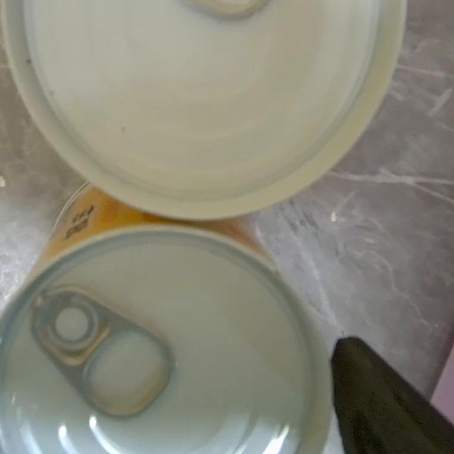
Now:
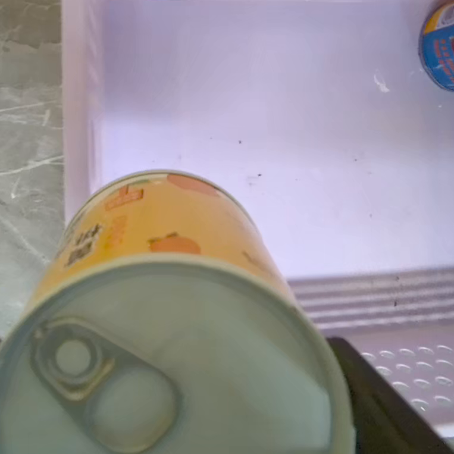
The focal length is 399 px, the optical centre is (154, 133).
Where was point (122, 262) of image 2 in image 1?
moved
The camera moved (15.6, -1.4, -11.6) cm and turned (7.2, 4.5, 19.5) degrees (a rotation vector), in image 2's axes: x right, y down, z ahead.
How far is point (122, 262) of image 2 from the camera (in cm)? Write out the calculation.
In image 1: it moved, so can't triangulate
Estimated depth ≈ 7.2 cm
